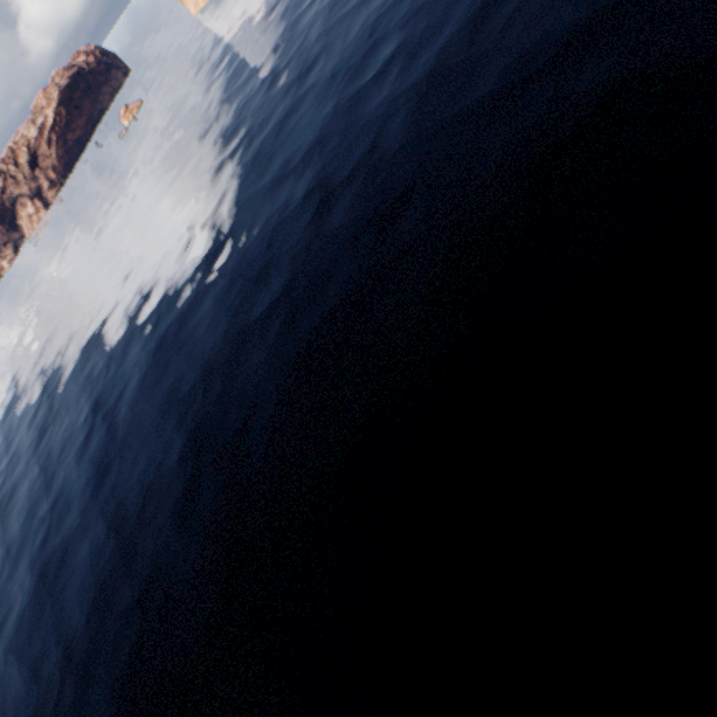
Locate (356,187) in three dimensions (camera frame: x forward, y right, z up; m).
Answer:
(34.12, -0.37, 10.57)

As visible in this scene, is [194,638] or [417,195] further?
[417,195]

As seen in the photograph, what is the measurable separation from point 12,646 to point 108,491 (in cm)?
1316

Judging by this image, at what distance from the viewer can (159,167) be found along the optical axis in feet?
241

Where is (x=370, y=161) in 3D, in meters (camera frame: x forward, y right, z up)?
(34.58, 0.55, 12.29)

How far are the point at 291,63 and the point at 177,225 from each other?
64.6 ft

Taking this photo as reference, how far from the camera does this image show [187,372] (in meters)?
37.1

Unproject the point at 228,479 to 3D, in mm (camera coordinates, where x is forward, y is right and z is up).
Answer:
(27618, -7110, -6598)

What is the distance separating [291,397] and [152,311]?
26464mm

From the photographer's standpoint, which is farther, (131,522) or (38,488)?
(38,488)

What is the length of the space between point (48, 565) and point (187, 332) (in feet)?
67.9

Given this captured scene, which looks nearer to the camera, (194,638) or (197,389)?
(194,638)

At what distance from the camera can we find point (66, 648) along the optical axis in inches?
1168

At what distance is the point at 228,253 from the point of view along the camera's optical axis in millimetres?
42575

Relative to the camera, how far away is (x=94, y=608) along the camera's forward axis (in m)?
29.8

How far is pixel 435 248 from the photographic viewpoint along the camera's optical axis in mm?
26210

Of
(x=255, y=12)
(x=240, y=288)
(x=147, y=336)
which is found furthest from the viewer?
(x=255, y=12)

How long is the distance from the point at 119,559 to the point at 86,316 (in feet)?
135

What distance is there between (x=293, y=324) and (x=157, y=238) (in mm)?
34529

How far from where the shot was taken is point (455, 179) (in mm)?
27980

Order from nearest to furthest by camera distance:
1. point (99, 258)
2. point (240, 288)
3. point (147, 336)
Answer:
1. point (240, 288)
2. point (147, 336)
3. point (99, 258)

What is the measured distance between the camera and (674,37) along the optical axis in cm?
2332

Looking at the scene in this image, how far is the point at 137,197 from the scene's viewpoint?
243 ft
